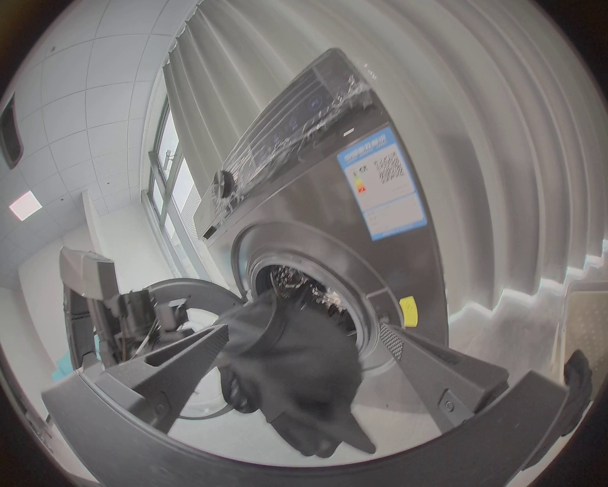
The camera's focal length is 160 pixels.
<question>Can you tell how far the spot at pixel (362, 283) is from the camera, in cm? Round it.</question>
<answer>I'd estimate 24cm.</answer>
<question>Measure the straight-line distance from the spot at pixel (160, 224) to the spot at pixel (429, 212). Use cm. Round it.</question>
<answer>~412cm</answer>
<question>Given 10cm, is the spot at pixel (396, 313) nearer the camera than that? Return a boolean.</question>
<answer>false</answer>
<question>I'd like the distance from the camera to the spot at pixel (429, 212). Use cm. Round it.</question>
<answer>It's about 15cm away.</answer>
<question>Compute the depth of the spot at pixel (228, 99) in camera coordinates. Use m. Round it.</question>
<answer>The spot at pixel (228, 99) sits about 0.68m away.</answer>
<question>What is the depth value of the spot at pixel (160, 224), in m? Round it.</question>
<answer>Around 2.77m.</answer>
